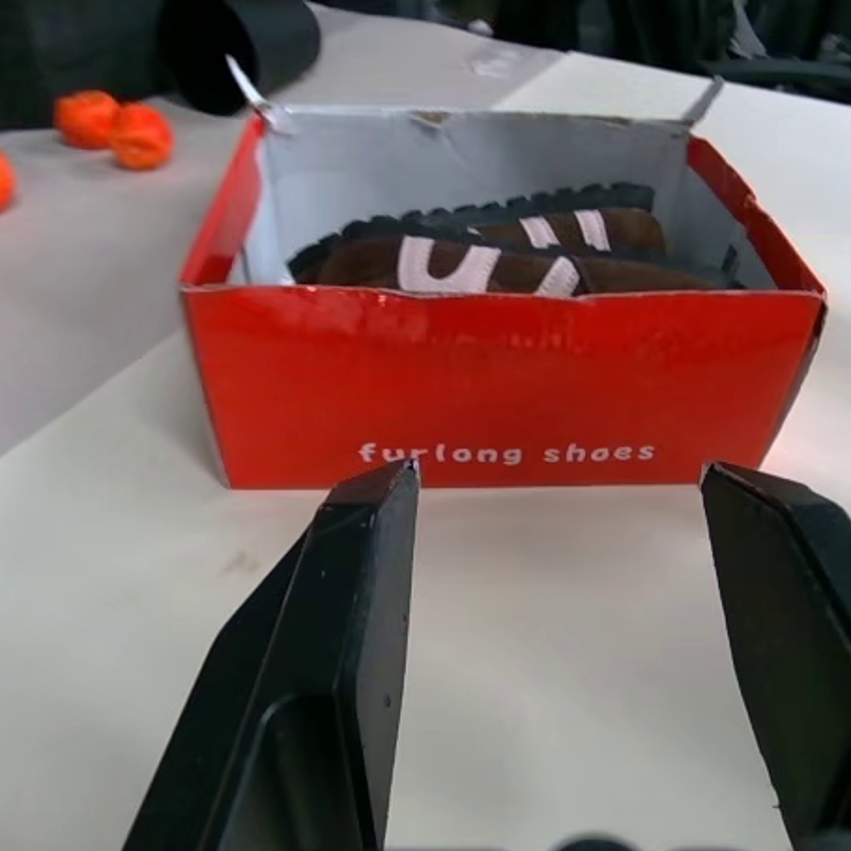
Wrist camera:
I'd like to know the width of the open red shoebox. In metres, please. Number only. 0.192
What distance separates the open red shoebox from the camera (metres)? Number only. 0.233
